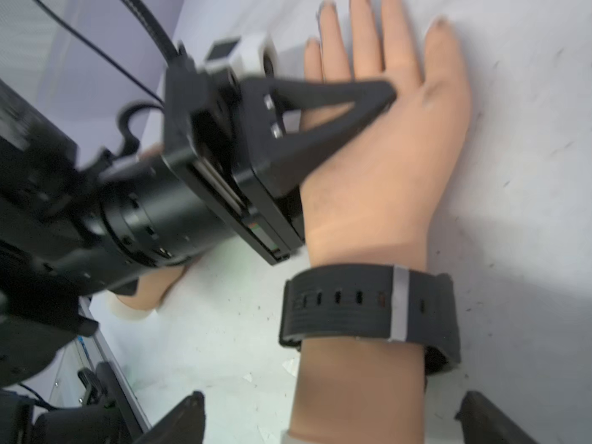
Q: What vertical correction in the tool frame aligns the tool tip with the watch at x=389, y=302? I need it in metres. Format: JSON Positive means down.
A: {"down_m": -0.032}
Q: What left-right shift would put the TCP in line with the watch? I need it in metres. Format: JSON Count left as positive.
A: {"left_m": -0.019}
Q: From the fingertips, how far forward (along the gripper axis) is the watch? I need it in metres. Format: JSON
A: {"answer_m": 0.012}
